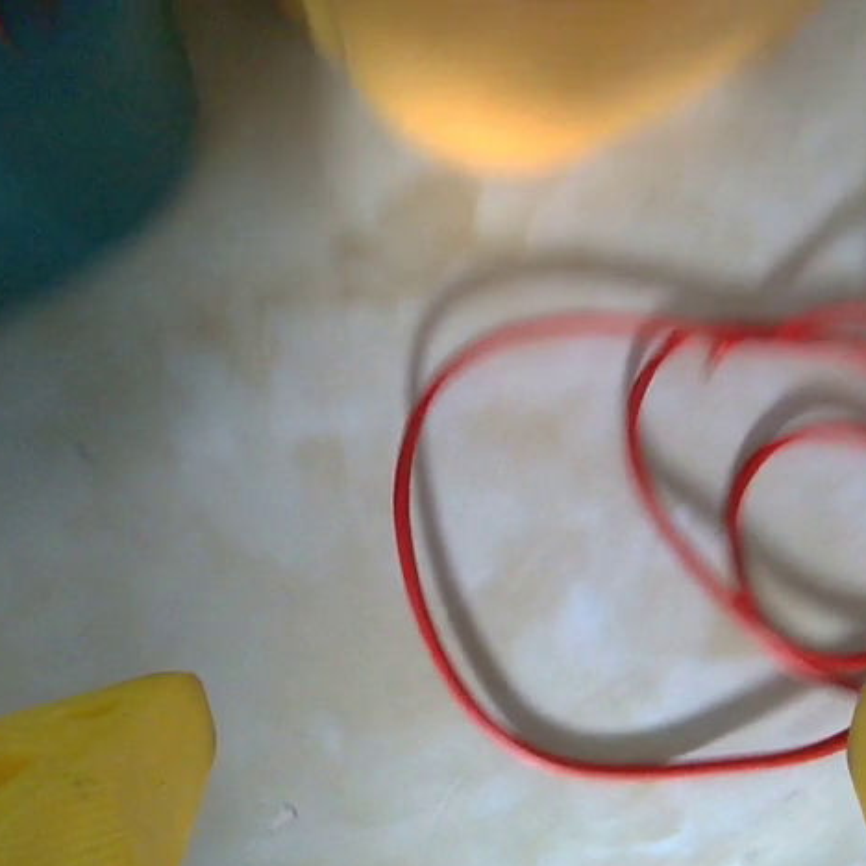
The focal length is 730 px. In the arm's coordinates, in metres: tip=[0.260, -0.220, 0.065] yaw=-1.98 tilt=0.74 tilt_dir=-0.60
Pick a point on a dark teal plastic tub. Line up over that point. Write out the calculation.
Dark teal plastic tub: at (69, 124)
Spot straight below the gripper: (483, 690)
Gap right in the image ~ -0.071 m
Gap up in the image ~ 0.087 m
Image right, in the arm's axes = (cos(yaw), sin(yaw)) = (cos(-1.98), sin(-1.98)) = (-0.398, -0.917)
Image up, in the arm's axes = (-sin(yaw), cos(yaw)) = (0.917, -0.398)
Move = gap right * image right + gap up * image up = -0.071 * (-0.398, -0.917) + 0.087 * (0.917, -0.398) = (0.108, 0.030) m
Goal = tip + move = (0.260, -0.220) + (0.108, 0.030) = (0.368, -0.190) m
Distance to move = sqrt(0.108**2 + 0.030**2) = 0.112 m
Lined up to begin with (within 0.02 m)? 0.112 >= 0.02, so no
